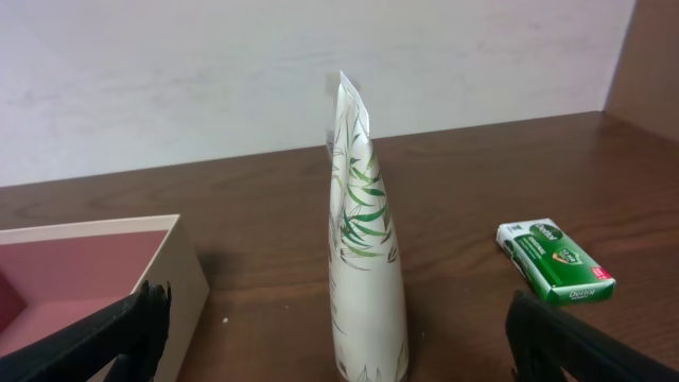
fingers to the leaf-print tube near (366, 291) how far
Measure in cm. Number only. 8.7
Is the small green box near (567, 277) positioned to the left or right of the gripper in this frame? right
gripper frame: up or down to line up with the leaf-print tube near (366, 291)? down
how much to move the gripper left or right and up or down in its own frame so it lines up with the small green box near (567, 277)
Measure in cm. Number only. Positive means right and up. [18.4, -10.7]
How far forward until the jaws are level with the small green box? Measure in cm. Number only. 15.0
